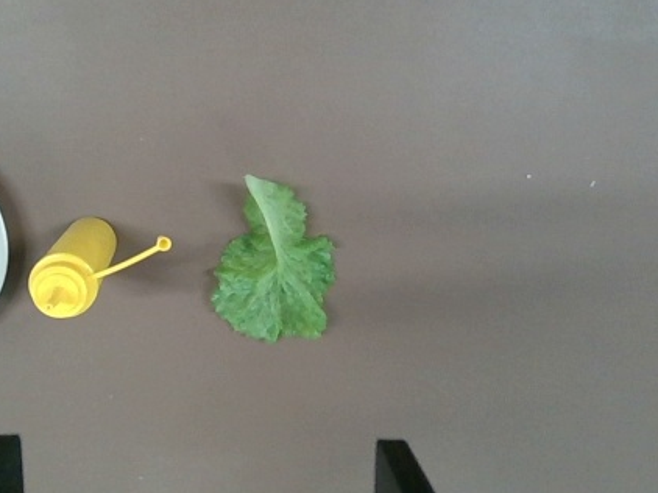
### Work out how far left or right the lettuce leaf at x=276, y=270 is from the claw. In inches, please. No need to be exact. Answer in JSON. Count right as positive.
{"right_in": 2}

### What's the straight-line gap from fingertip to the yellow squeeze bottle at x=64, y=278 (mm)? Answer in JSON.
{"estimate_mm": 273}

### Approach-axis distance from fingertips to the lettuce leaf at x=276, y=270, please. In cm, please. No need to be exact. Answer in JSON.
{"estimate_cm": 39}

